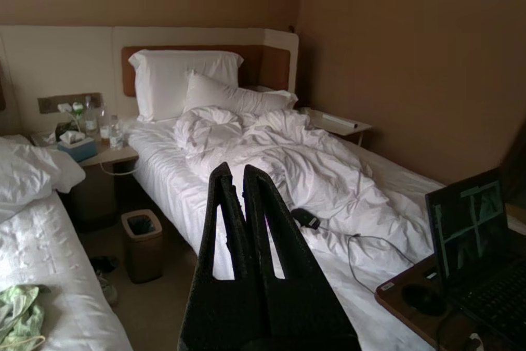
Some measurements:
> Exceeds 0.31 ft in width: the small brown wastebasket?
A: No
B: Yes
B
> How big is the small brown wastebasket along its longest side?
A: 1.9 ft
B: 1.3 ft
B
